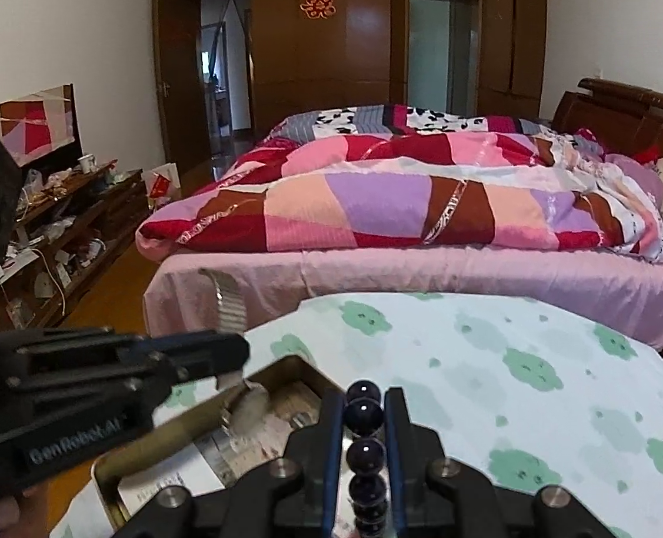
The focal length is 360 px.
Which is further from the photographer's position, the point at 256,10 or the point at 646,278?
the point at 256,10

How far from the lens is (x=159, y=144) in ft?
9.642

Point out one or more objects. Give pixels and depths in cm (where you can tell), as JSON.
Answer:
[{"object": "open tin box", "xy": [287, 371], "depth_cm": 30.5}, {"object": "pink bed", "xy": [429, 271], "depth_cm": 80.6}, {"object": "watch", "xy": [250, 406], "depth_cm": 19.1}, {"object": "dark bead bracelet", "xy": [365, 450]}]

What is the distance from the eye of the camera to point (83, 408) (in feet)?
0.269

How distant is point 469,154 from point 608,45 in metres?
2.028

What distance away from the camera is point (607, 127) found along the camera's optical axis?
62.55 inches

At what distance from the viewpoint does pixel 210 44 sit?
11.727ft

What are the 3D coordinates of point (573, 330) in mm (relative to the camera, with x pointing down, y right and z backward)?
(66, 282, -348)

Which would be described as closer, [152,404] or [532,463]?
[152,404]

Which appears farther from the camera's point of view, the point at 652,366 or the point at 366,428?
the point at 652,366

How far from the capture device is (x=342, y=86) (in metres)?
2.909

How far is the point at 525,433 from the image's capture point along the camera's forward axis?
0.255m

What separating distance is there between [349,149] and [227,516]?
109.5cm

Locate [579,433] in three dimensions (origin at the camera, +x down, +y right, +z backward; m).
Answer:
(0.143, 0.222, -0.242)

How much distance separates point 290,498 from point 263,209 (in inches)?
33.10

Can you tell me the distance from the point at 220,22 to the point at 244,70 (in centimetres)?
77.0

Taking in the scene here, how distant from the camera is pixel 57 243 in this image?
54.16 inches

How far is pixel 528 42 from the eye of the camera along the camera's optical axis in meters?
2.463
